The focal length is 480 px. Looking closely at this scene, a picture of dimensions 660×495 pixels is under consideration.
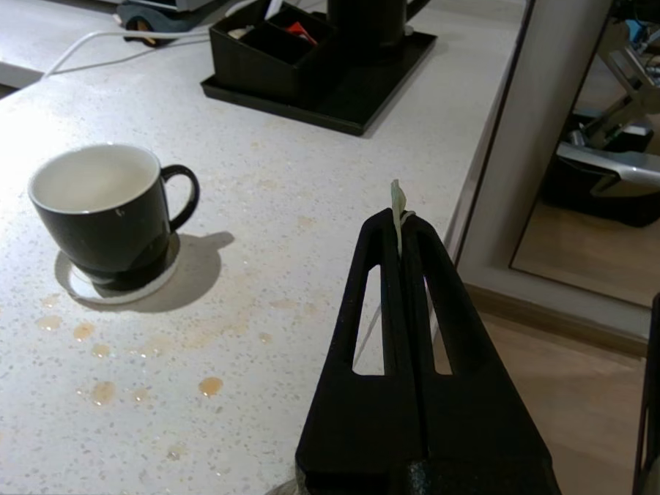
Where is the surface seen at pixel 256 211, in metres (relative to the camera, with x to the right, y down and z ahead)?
(-0.075, -0.036, 0.491)

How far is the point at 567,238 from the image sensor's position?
168.1 cm

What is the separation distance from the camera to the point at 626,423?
1.158 metres

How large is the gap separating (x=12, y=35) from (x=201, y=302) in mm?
677

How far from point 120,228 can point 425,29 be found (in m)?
0.733

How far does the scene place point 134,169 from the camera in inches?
15.32

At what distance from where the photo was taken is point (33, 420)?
32.7cm

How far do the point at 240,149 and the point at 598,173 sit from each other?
157.7 cm

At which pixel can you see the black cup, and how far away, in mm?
[99, 216], 339 mm

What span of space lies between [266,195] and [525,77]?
2.462 feet

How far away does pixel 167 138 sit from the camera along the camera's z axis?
58.5 centimetres

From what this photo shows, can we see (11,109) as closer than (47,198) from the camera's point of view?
No

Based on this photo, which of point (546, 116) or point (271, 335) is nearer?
point (271, 335)

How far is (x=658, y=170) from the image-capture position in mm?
1652

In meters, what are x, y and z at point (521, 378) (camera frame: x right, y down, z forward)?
(0.515, 0.352, 1.245)

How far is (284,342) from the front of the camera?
377 mm

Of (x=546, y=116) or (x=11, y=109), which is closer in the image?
(x=11, y=109)

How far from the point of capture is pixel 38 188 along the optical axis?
357mm
